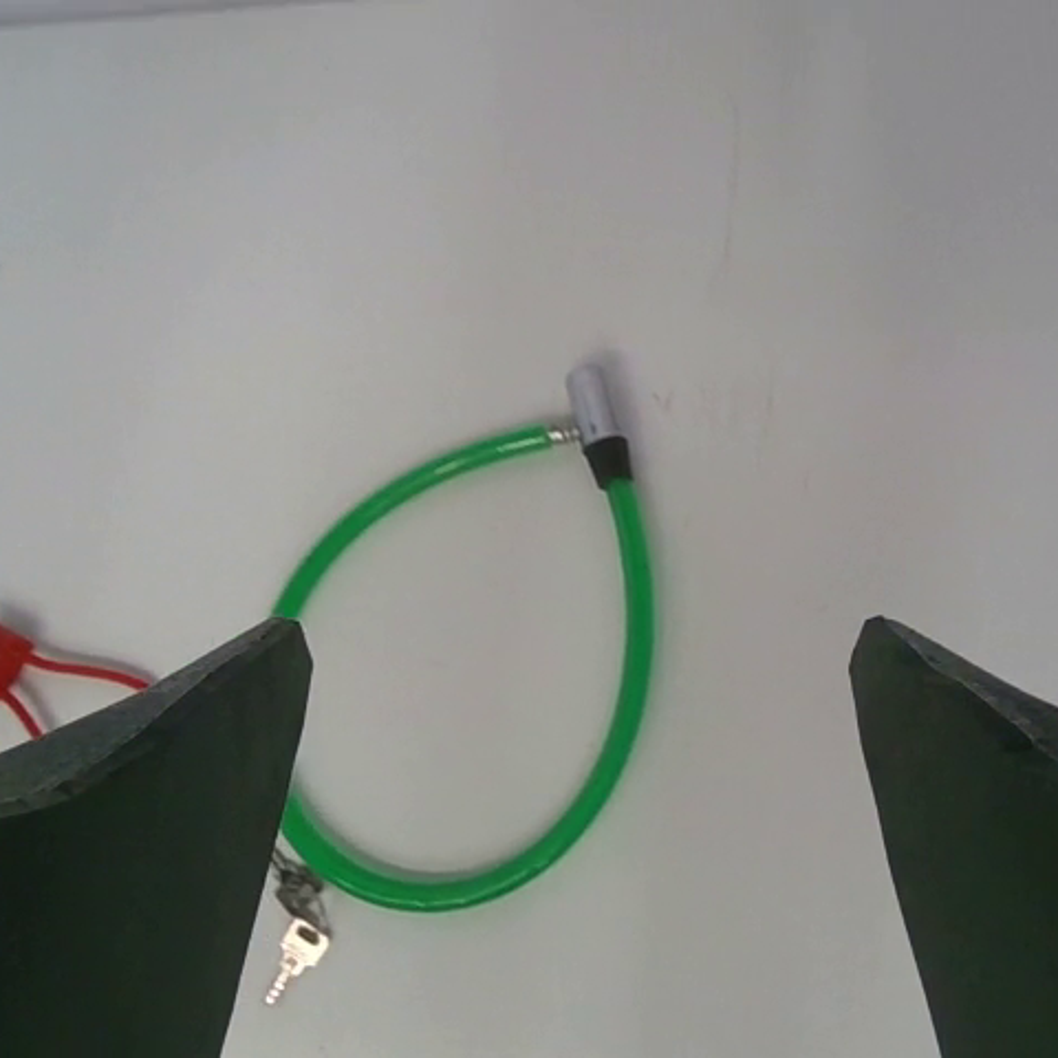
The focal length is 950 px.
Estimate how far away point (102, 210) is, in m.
0.558
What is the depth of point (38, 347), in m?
0.539
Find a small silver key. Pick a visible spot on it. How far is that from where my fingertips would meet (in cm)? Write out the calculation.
Where the fingertips would meet: pixel (581, 637), depth ≈ 14.9 cm
Small silver key: pixel (300, 946), depth ≈ 41.9 cm
Ahead = object depth − fingertip depth = 41.9 − 14.9 = 27.0 cm
Right of the fingertips ≈ -12.8 cm
Down from the fingertips ≈ 16.8 cm
Distance = √(ahead² + right² + down²) = √(27.0² + (-12.8)² + 16.8²) = 34.3 cm
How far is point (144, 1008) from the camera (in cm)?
9.2
